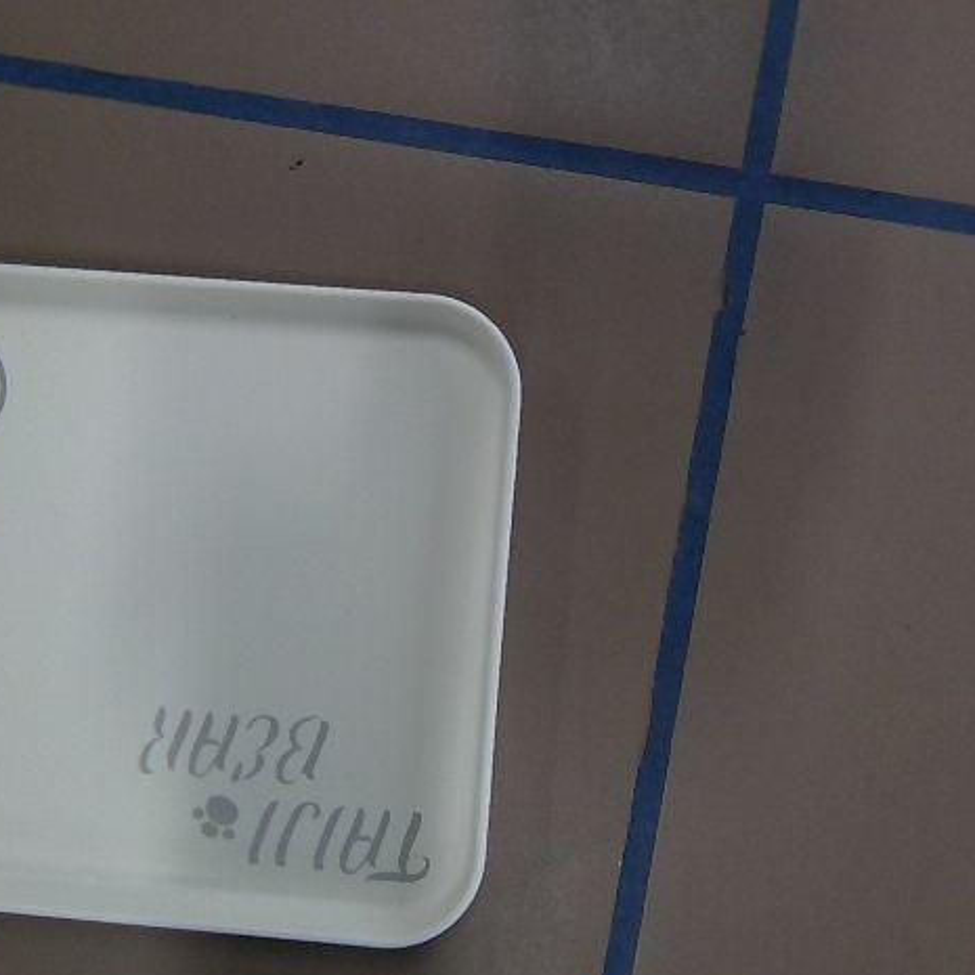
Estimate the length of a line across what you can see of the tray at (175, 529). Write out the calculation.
Real span ≈ 22.6 cm
Edges: (136, 922), (181, 280)
Span in pixels = √((181 − 136)² + (922 − 280)²) = 644 px
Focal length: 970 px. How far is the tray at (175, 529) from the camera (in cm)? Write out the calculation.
Distance = focal length × real span / span in pixels = 970 × 22.6 / 644 = 34.0 cm
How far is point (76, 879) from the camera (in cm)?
34.3
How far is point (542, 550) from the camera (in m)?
0.342
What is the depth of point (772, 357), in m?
0.341
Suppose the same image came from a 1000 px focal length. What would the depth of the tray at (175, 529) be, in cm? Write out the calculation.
Distance = focal length × real span / span in pixels = 1000 × 22.6 / 644 = 35.1 cm
